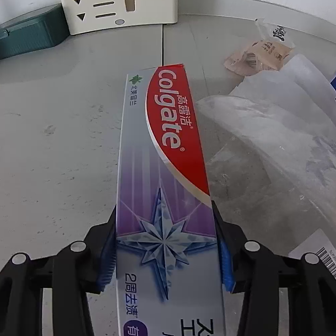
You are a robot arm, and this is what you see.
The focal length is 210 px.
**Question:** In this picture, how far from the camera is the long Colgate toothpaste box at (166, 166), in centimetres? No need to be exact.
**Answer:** 11

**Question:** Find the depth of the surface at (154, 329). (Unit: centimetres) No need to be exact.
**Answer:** 7

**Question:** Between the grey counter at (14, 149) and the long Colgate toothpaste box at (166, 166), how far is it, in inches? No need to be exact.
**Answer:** 7

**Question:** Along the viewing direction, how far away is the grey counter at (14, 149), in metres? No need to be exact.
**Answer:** 0.19

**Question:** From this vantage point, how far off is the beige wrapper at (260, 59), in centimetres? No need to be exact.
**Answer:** 19

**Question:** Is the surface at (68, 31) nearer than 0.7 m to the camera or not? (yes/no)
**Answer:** Yes

